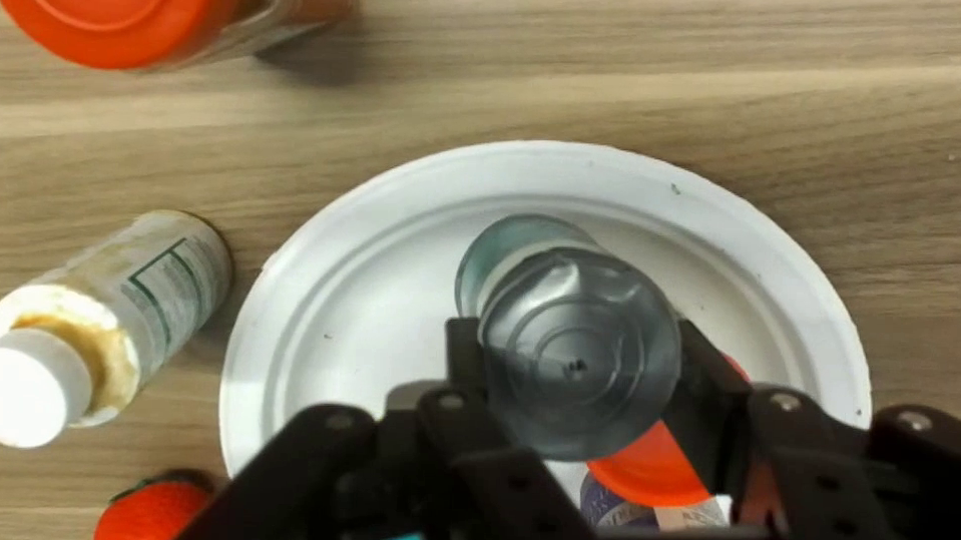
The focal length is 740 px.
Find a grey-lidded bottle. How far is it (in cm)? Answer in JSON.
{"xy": [580, 334], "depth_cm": 14.9}
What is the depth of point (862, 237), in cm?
23.6
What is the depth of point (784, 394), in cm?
12.8
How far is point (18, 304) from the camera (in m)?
0.19
